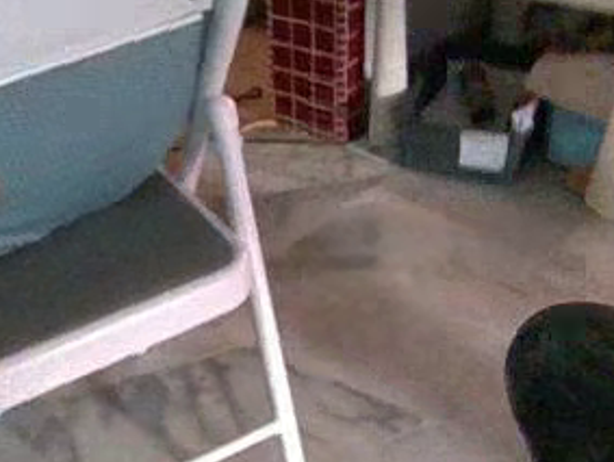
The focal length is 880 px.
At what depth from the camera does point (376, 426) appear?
106.0 cm

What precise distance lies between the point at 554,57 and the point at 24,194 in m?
1.057

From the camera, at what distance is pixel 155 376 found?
1.131m

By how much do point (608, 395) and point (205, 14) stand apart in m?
0.569

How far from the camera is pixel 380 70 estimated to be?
154.1 cm

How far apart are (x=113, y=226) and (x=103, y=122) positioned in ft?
0.362

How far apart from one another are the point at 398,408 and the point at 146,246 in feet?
1.619

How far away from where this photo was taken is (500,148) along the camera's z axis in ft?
4.827

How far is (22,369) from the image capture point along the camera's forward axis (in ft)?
1.985

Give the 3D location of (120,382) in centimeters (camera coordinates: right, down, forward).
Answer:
(-24.3, 19.9, 112.0)

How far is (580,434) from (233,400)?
3.373ft

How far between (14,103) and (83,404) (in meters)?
0.614

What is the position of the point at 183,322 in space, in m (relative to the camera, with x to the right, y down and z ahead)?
(-0.097, 0.072, 0.682)

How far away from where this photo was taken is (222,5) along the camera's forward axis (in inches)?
24.24

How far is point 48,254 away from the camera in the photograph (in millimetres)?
691

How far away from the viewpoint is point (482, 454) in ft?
3.361

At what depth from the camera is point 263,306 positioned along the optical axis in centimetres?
76.1

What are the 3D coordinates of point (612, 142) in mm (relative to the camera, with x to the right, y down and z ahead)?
(446, -128, 1402)
